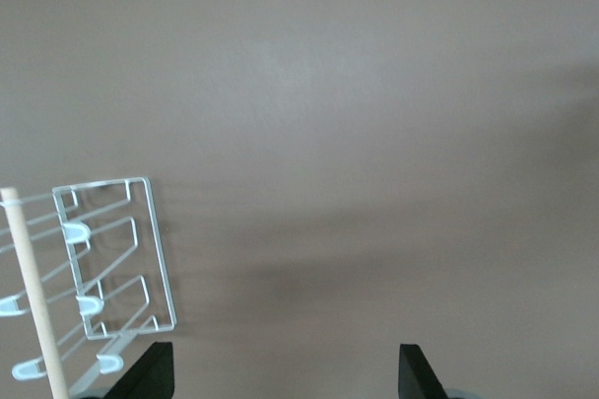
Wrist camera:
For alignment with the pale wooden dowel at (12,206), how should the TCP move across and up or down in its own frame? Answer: Left 27.4 centimetres and up 4.4 centimetres.
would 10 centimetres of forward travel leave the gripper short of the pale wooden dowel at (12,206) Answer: Yes.
